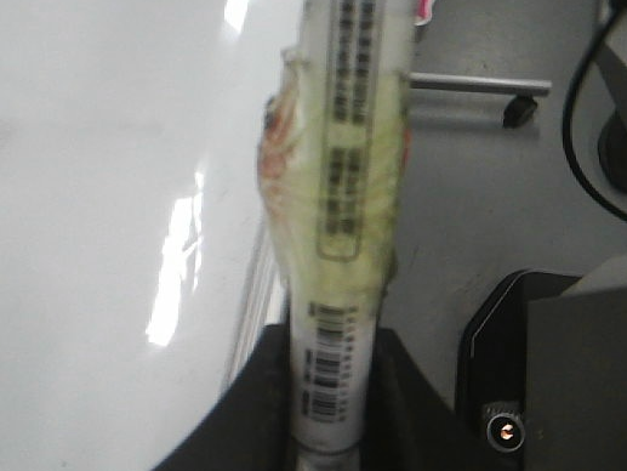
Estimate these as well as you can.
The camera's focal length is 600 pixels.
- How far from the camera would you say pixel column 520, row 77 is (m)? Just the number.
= 1.2
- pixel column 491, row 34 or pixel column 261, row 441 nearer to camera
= pixel column 261, row 441
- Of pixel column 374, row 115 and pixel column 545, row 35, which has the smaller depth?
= pixel column 374, row 115
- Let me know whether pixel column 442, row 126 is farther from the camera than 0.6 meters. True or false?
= True
